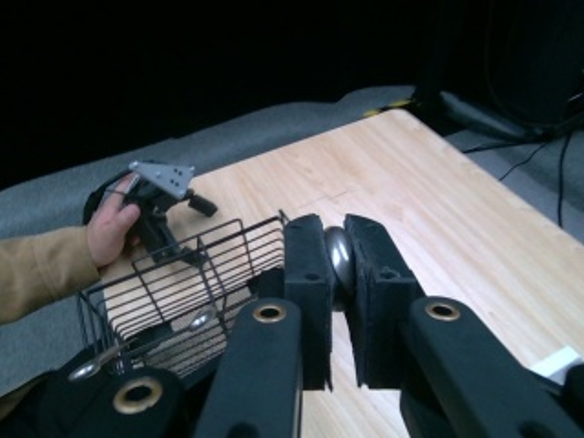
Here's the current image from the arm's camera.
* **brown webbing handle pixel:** No brown webbing handle in view
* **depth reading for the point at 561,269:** 50.3 centimeters
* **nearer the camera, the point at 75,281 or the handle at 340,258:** The handle at 340,258
